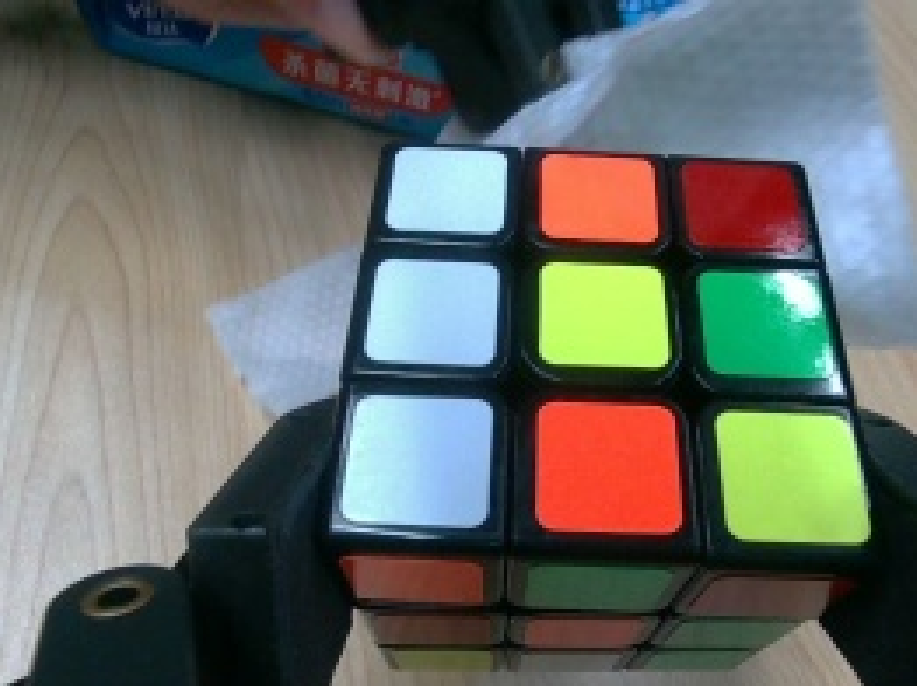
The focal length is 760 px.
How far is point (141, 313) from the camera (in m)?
0.207
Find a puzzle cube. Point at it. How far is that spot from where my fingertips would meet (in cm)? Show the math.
Where the fingertips would meet: pixel (563, 463), depth: about 11.2 cm
Puzzle cube: pixel (600, 351), depth: about 7.5 cm
Forward = object depth - fingertip depth = 7.5 - 11.2 = -3.7 cm
Right of the fingertips: about 0.1 cm
Down from the fingertips: about -1.3 cm
Straight-line distance = sqrt(forward^2 + right^2 + down^2) = sqrt((-3.7)^2 + 0.1^2 + (-1.3)^2) = 3.9 cm
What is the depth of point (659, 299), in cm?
7.8
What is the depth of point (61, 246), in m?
0.212
